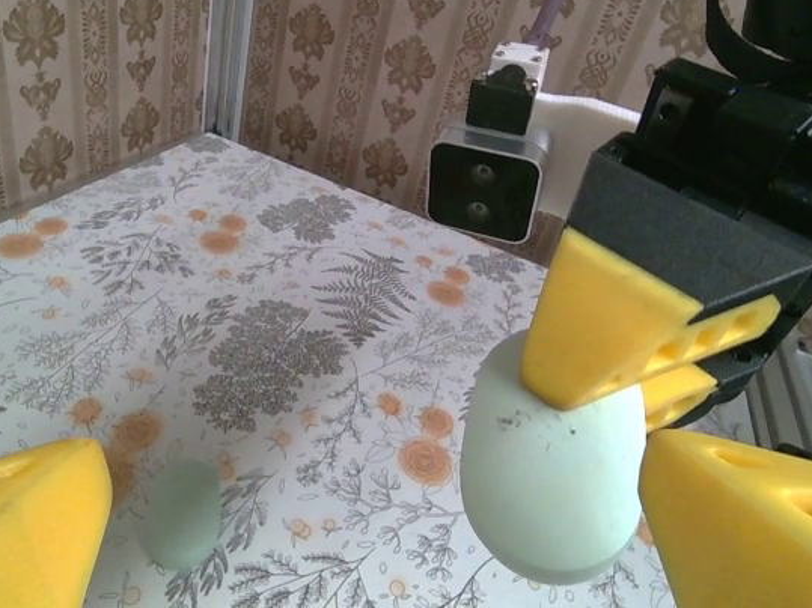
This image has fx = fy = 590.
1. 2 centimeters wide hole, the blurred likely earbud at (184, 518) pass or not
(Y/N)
N
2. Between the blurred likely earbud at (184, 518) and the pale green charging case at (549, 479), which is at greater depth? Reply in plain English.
The blurred likely earbud sits farther back.
